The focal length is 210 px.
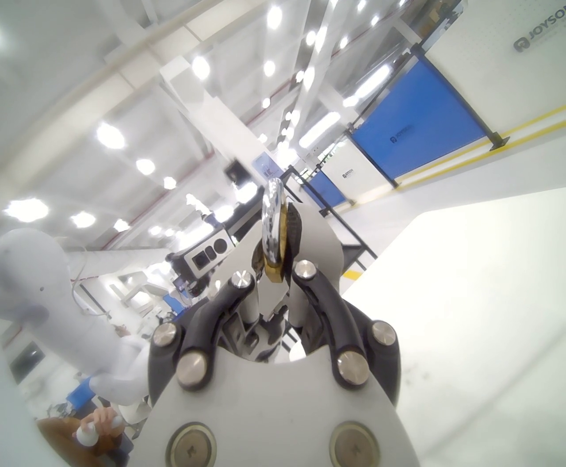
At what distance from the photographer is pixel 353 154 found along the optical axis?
10.838 ft

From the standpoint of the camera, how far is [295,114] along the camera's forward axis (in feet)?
21.364

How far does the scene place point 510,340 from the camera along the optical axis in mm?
237

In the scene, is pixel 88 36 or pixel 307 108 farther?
pixel 307 108

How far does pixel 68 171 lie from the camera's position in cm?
353.1

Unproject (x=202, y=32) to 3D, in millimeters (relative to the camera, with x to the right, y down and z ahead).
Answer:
(-1228, -3005, 3129)

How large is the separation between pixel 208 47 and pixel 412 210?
4.138m

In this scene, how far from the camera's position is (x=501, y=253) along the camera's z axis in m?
0.336

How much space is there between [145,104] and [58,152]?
1.554m

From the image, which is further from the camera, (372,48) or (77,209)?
(372,48)

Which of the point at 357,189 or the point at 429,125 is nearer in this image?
the point at 429,125

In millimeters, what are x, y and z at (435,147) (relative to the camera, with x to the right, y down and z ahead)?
(1771, -910, 2372)

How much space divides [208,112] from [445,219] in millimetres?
4047

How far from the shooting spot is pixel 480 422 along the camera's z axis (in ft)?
0.649

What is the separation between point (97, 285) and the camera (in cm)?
545.9

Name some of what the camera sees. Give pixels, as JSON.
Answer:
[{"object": "shackle", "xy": [272, 221]}]

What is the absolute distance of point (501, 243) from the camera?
351 millimetres

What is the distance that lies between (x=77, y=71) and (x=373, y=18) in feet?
21.742
